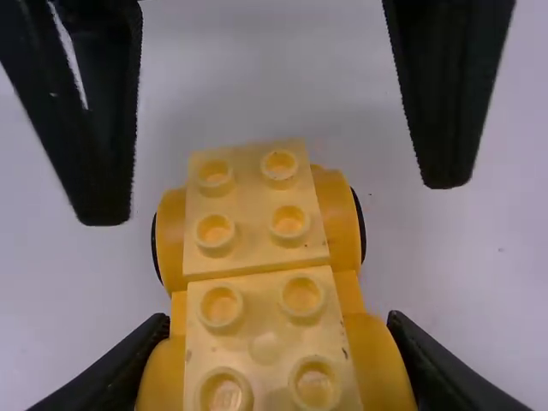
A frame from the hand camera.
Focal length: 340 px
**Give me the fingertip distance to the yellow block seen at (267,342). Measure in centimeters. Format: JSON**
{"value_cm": 3.2}

